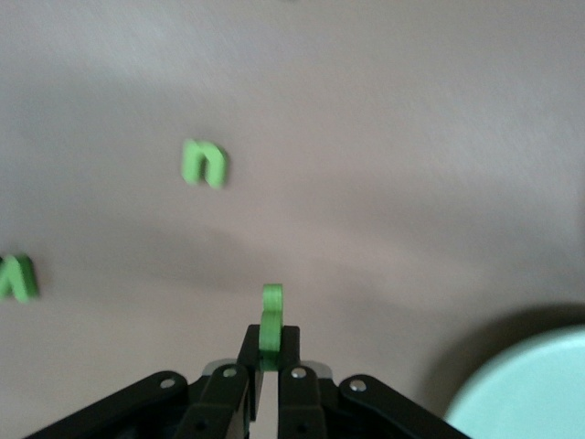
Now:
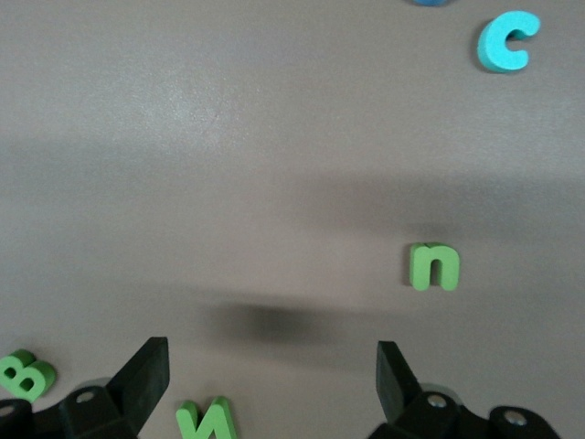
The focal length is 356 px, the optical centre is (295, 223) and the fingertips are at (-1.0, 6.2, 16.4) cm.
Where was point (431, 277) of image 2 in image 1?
[200, 172]
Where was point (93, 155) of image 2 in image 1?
out of view
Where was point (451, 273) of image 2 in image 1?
[214, 170]
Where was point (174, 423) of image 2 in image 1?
out of view
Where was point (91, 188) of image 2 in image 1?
out of view
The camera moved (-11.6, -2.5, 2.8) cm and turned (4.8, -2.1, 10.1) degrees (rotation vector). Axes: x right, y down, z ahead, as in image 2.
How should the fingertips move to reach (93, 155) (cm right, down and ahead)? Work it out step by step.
Same point in image 1: out of view, so can't triangulate
Depth ≈ 19.0 cm
Right of the camera = (x − centre x) × depth ÷ focal length = (93 − 295) × 19.0 ÷ 356 = -10.8 cm
Down from the camera = (y − centre y) × depth ÷ focal length = (155 − 223) × 19.0 ÷ 356 = -3.6 cm
Offset = (right, down, depth) − fingertips = (-10.8, -3.6, 19.0) − (-1.0, 6.2, 16.4) = (-9.8, -9.8, 2.6) cm
If I closed now, would that point be between the fingertips? no
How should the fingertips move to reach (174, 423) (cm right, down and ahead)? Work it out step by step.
Same point in image 1: out of view, so can't triangulate
Depth ≈ 22.0 cm
Right of the camera ≈ -7.6 cm
Down from the camera ≈ 12.6 cm
Offset = (right, down, depth) − fingertips = (-7.6, 12.6, 22.0) − (-1.0, 6.2, 16.4) = (-6.6, 6.4, 5.6) cm
If I closed now, would that point be between the fingertips? no
